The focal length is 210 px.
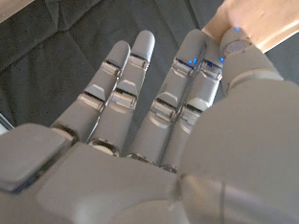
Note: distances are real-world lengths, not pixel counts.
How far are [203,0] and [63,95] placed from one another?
57.6 centimetres

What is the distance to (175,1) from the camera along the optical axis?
0.683m

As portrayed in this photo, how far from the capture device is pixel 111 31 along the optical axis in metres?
0.710

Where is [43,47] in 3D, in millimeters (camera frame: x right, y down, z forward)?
(-354, -201, 718)

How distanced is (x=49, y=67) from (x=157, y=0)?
1.391ft

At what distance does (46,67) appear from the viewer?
746mm

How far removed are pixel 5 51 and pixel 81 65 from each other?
0.247 meters

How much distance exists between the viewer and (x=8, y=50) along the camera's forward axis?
0.714 metres

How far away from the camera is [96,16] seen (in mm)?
689

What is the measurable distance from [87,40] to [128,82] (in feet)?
2.129

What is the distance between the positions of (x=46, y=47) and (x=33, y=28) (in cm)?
6.4

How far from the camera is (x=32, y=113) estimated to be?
32.09 inches

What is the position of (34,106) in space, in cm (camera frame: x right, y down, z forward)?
(-43.1, -1.9, 80.4)

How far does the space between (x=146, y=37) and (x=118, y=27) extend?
0.598 meters

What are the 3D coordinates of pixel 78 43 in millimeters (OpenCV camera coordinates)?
(-240, -214, 720)

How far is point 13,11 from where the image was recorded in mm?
607

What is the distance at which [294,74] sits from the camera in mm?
798

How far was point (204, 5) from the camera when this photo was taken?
2.269 feet
